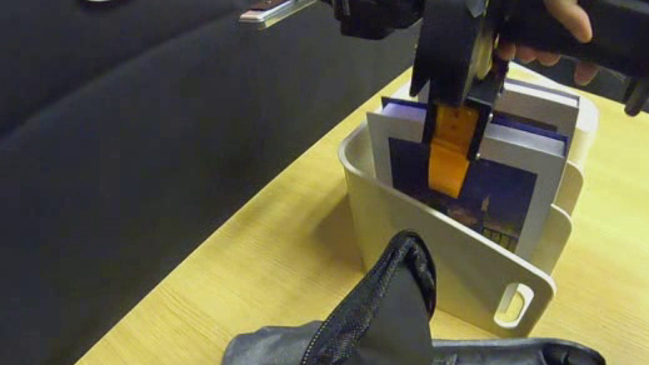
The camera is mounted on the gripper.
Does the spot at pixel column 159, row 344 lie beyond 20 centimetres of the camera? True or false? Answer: True
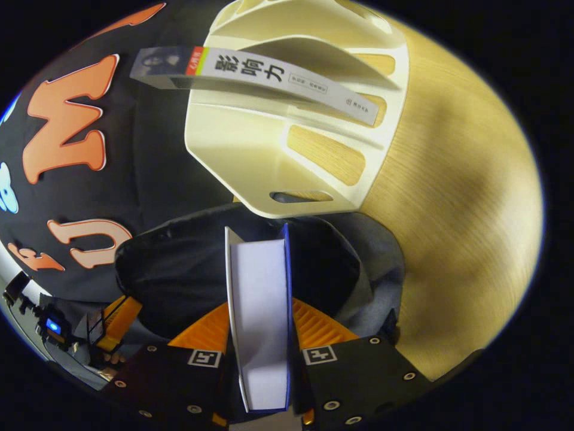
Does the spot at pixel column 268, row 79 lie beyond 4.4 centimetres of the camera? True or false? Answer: True
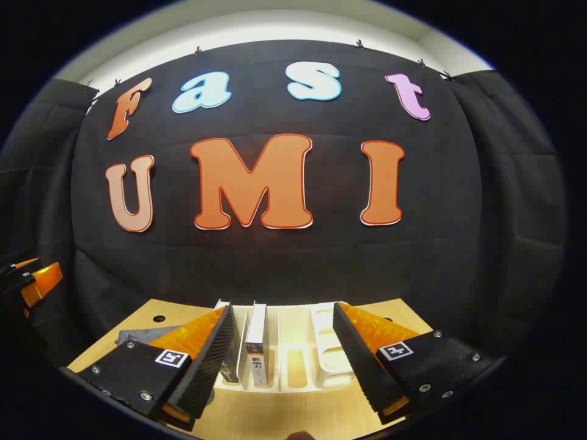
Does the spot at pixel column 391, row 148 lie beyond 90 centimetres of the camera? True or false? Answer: False
